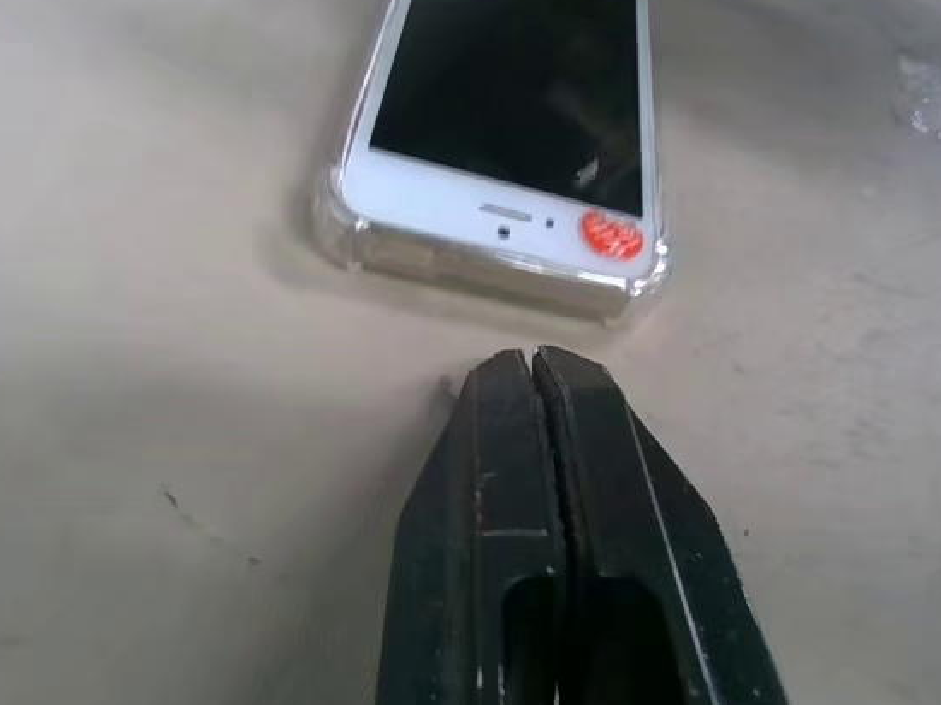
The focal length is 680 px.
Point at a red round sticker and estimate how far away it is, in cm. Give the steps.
Position in the image: (616, 240)
Edges: (582, 227), (642, 248)
Apparent size = √((642 - 582)² + (248 - 227)²) = 64 px
True size ≈ 1.1 cm
Depth = focal length × true size / apparent size = 680 × 1.1 / 64 = 11.7 cm
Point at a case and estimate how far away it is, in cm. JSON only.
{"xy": [358, 242], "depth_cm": 10.6}
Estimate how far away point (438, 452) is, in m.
0.075
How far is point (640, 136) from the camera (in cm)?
13.1
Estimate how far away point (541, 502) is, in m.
0.065
